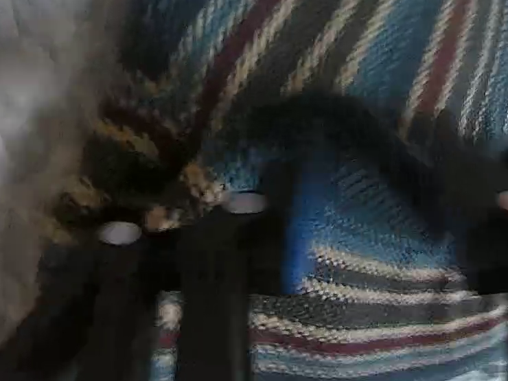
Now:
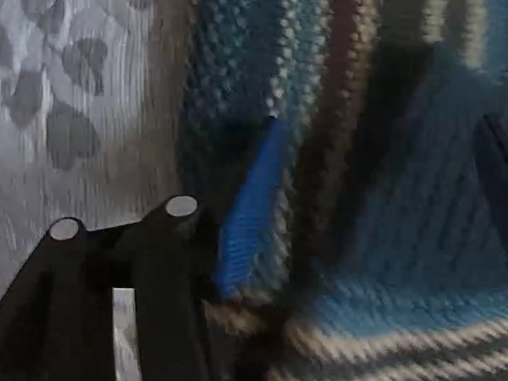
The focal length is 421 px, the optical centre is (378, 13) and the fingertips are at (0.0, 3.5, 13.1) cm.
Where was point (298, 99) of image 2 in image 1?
out of view
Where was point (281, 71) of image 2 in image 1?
out of view
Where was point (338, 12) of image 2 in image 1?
out of view
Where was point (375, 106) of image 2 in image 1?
[281, 46]
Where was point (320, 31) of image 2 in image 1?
out of view
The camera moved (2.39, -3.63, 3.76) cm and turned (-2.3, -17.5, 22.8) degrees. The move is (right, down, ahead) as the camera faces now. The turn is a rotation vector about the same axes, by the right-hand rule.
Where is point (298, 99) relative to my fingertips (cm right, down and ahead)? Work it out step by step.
In image 1: out of view, so can't triangulate
Estimated depth ~ 13.9 cm
Right of the camera = (x - centre x) * depth / focal length = (298 - 378) * 13.9 / 421 = -2.6 cm
Down from the camera = (y - centre y) * depth / focal length = (99 - 13) * 13.9 / 421 = 2.8 cm
Offset = (right, down, depth) - fingertips = (-2.6, 2.8, 13.9) - (0.0, 3.5, 13.1) = (-2.6, -0.7, 0.8) cm
Is that point where the fingertips would close? maybe
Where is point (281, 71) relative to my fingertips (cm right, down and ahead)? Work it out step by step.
In image 1: out of view, so can't triangulate
Estimated depth ~ 13.8 cm
Right of the camera = (x - centre x) * depth / focal length = (281 - 378) * 13.8 / 421 = -3.2 cm
Down from the camera = (y - centre y) * depth / focal length = (71 - 13) * 13.8 / 421 = 1.9 cm
Offset = (right, down, depth) - fingertips = (-3.2, 1.9, 13.8) - (0.0, 3.5, 13.1) = (-3.2, -1.6, 0.7) cm
Is that point where the fingertips would close? maybe
